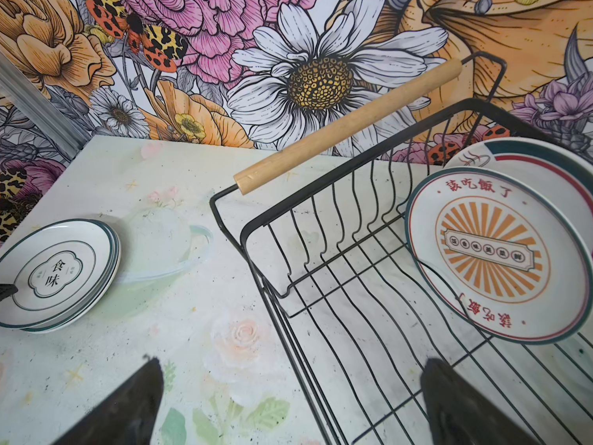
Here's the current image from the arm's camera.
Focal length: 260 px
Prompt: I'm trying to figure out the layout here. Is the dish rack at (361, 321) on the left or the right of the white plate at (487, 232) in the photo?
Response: left

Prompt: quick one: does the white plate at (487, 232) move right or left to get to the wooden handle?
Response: left

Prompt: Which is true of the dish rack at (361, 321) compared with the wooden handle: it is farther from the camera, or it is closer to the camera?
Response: farther

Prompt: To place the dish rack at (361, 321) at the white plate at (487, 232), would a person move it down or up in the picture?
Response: up

